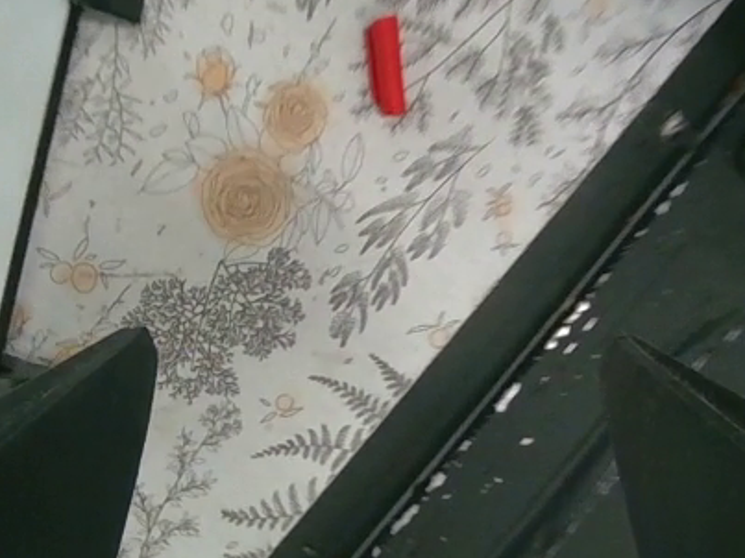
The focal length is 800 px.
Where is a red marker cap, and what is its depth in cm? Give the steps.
Pixel: (385, 65)
Endpoints: (381, 18), (390, 115)
Size in the image = √((390 - 381)² + (115 - 18)²) = 97 px
Actual size ≈ 4.1 cm
Depth = focal length × actual size / size in the image = 800 × 4.1 / 97 = 33.8 cm
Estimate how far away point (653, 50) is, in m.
0.349
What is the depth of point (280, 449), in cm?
34.8
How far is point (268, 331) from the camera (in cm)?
34.5
